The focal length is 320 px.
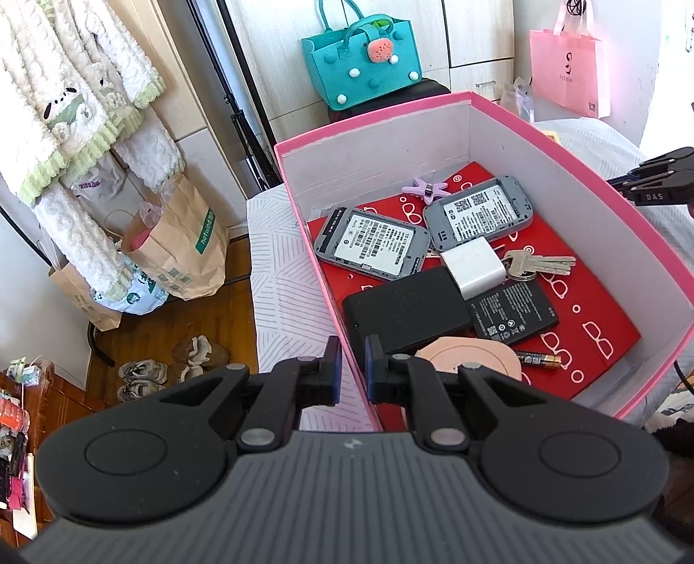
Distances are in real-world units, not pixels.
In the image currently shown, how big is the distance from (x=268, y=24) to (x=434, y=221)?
0.844 m

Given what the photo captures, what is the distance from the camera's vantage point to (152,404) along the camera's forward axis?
6.4 centimetres

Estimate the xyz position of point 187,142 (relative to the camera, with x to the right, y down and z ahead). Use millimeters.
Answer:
(-575, -450, 990)

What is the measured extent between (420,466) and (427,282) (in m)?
0.206

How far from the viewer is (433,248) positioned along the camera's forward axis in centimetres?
28.9

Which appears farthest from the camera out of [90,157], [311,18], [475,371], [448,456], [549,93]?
[549,93]

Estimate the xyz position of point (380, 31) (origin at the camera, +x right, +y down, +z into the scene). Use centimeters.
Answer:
(8.2, -62.9, 68.8)

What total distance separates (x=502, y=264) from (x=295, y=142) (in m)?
0.203

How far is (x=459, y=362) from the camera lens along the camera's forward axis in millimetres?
191

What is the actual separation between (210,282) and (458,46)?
1.217m

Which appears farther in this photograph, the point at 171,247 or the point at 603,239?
the point at 171,247

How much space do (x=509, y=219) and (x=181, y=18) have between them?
1203 mm

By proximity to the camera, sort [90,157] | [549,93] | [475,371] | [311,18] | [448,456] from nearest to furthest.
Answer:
[448,456] → [475,371] → [90,157] → [311,18] → [549,93]

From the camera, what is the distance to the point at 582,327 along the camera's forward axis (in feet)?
0.647

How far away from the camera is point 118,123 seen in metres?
0.588

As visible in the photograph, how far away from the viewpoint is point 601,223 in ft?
0.614

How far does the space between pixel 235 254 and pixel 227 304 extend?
0.747 feet

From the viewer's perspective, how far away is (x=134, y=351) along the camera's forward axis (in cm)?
111.7

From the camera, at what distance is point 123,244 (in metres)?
0.859

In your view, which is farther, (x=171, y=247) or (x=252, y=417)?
(x=171, y=247)

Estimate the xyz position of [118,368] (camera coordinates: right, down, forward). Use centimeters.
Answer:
(-97.7, 41.7, 107.4)

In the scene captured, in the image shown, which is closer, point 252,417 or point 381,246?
point 252,417

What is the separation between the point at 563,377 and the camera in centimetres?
18.4
